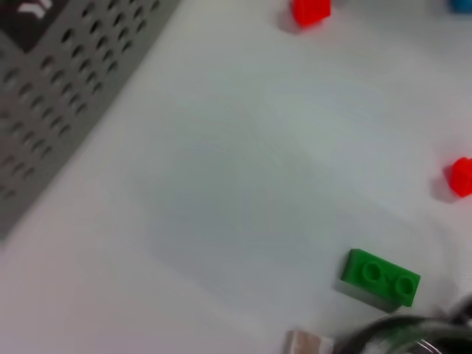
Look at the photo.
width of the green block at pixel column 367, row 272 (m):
0.016
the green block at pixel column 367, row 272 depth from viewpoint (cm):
20.4
